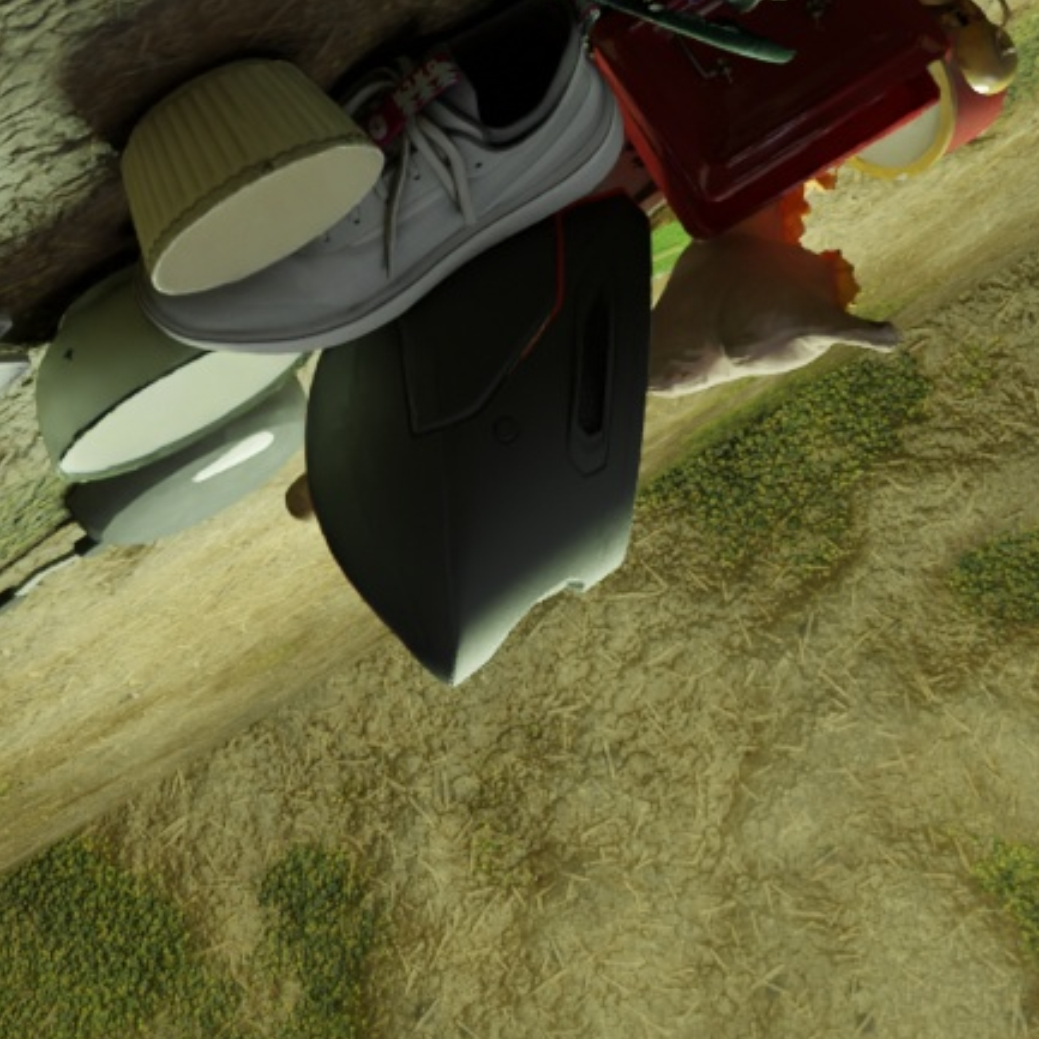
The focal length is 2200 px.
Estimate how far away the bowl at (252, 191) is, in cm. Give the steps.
Edge pixels: (152, 291), (380, 148)
Physical size ≈ 11.8 cm
Size in pixels = √((380 − 152)² + (291 − 148)²) = 269 px
Depth = focal length × physical size ÷ size in pixels = 2200 × 11.8 ÷ 269 = 96.5 cm
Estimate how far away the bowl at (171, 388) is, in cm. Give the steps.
Edge pixels: (70, 480), (287, 354)
Physical size ≈ 12.9 cm
Size in pixels = √((287 − 70)² + (480 − 354)²) = 251 px
Depth = focal length × physical size ÷ size in pixels = 2200 × 12.9 ÷ 251 = 113.1 cm
